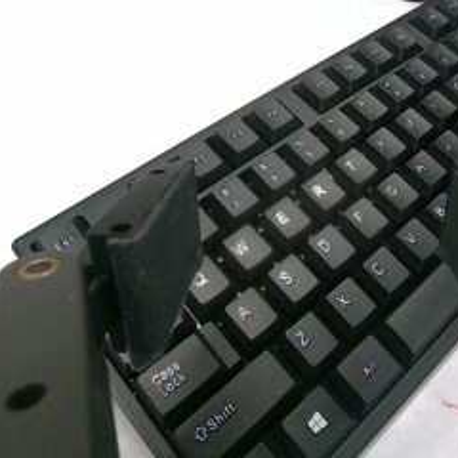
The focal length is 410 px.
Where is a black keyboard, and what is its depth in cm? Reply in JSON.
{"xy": [329, 313], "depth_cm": 14.3}
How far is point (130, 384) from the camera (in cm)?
12.8
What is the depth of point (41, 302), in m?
0.066
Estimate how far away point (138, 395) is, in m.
0.126
